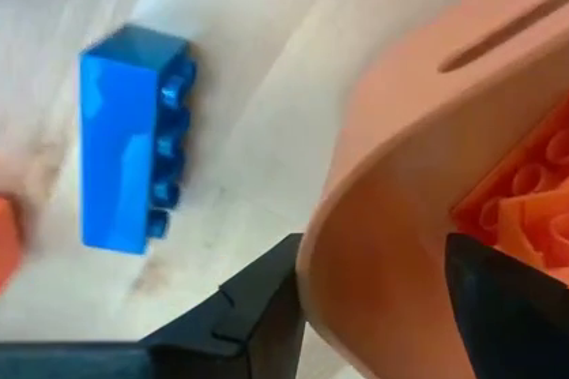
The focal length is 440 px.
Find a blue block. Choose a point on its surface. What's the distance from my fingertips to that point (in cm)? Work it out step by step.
Where the fingertips would meet: pixel (375, 256), depth ~ 11.0 cm
Blue block: pixel (138, 66), depth ~ 11.3 cm
Forward = object depth - fingertip depth = 11.3 - 11.0 = 0.3 cm
Right of the fingertips ~ -6.1 cm
Down from the fingertips ~ -4.8 cm
Straight-line distance = sqrt(forward**2 + right**2 + down**2) = sqrt(0.3**2 + (-6.1)**2 + (-4.8)**2) = 7.8 cm
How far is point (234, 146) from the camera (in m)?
0.163
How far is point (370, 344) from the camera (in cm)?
10.5
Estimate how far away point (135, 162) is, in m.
0.128
